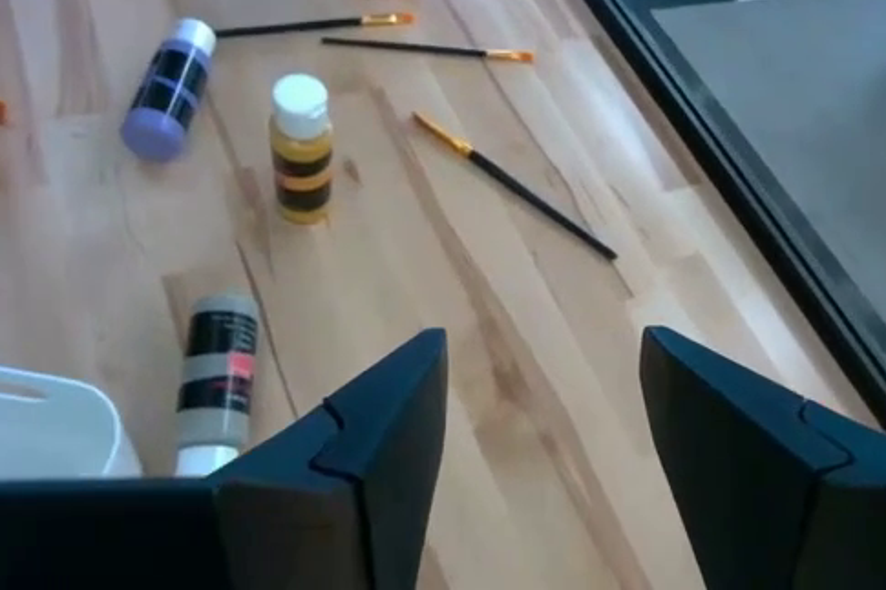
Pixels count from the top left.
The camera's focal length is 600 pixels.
Prompt: Seen through the front of a slide of this image, which side holds the yellow bottle seen at (298, 126), right or left?
Response: left

Prompt: To stack the dark-handled paintbrush seen at (457, 143) on top of the yellow bottle seen at (298, 126), which way across the picture must the dark-handled paintbrush seen at (457, 143) be moved, right or left?
Response: left

Prompt: Cropping away the half of the image with the part of the white bin seen at (15, 424), which half would be kept, left or right?
Response: right

